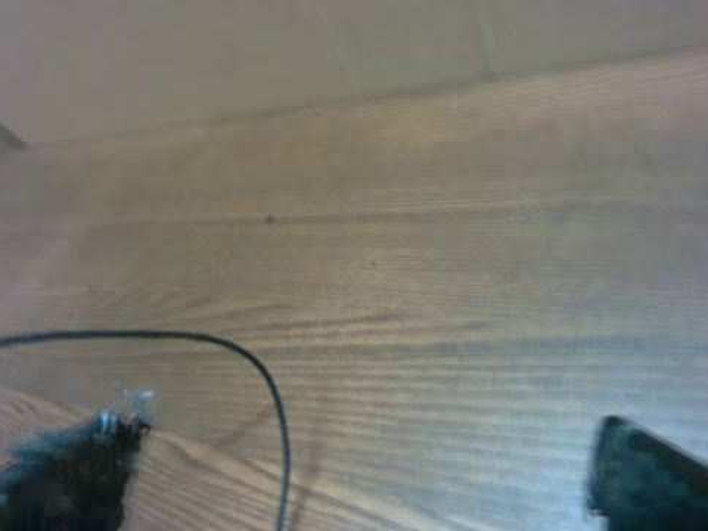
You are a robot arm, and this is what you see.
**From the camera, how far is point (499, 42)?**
about 0.42 m

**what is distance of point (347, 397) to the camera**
about 0.33 m

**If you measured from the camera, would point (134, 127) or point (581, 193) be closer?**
point (581, 193)

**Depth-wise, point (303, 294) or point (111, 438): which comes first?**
point (111, 438)

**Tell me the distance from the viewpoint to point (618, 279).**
about 0.29 m

